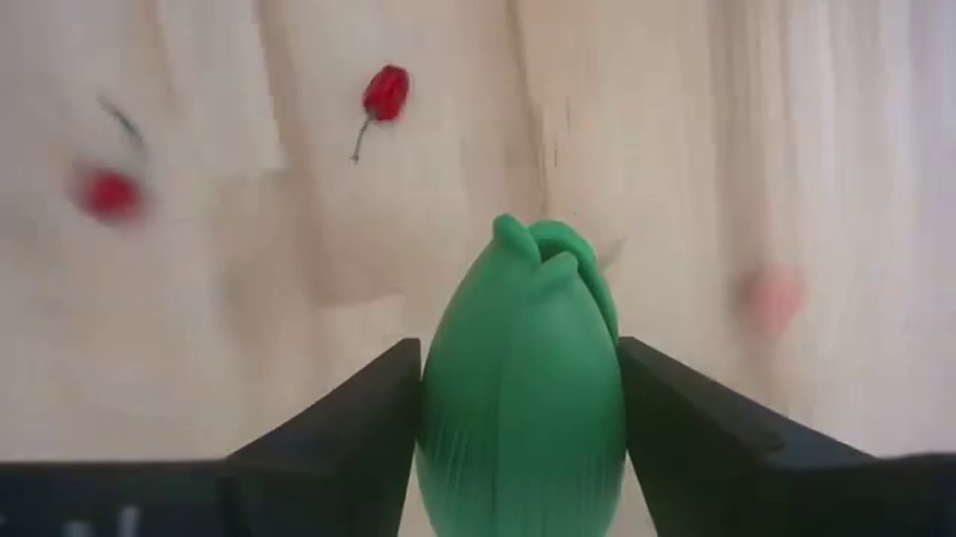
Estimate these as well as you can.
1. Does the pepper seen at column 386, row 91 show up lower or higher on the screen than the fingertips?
higher
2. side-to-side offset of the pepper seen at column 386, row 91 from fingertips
5.7 centimetres to the left
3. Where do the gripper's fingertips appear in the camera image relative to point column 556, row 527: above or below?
above
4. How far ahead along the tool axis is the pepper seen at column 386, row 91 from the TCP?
17.5 centimetres
